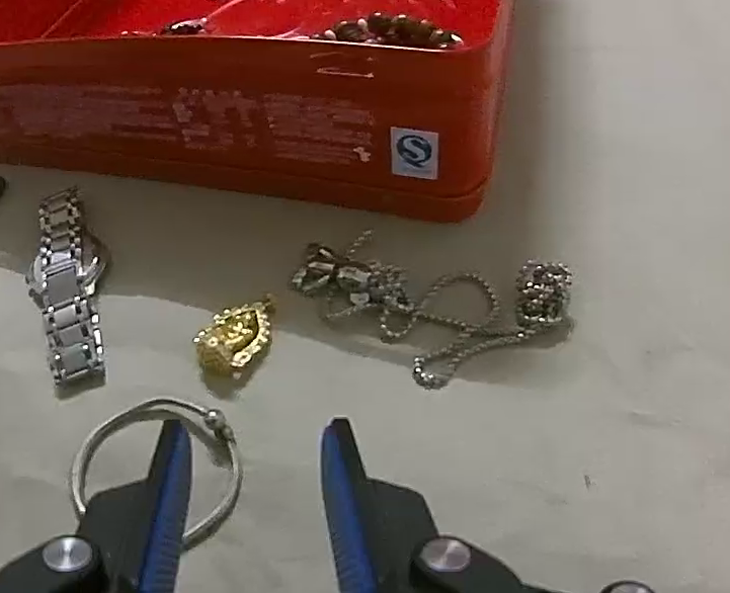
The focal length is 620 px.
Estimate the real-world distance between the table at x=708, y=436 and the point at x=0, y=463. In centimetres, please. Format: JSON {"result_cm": 21.3}
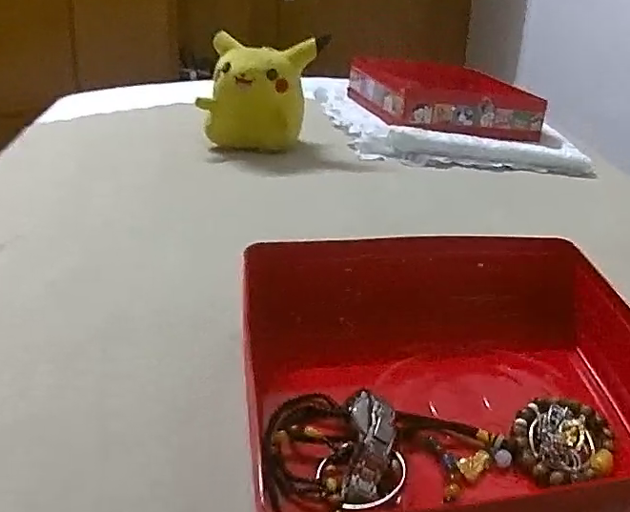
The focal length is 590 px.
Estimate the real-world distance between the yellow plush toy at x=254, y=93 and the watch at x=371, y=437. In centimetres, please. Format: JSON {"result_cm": 51.0}
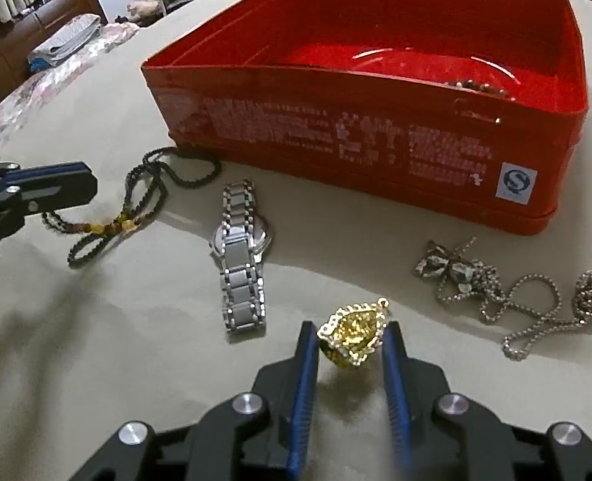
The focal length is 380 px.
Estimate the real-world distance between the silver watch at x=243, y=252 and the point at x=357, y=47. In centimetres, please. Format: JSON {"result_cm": 23.4}
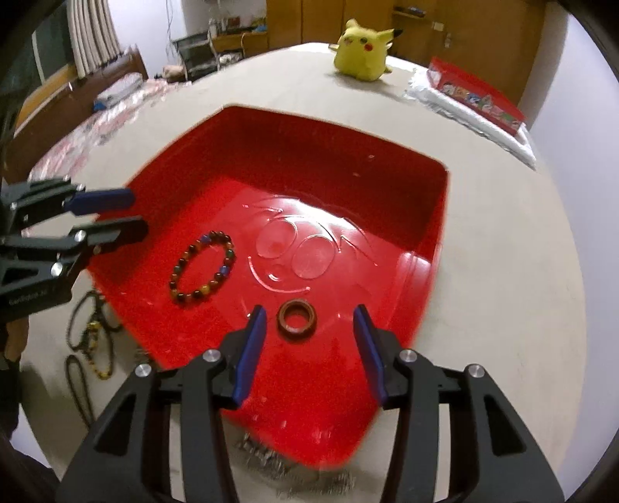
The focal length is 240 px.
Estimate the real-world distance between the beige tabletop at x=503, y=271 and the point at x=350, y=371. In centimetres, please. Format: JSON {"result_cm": 20.0}
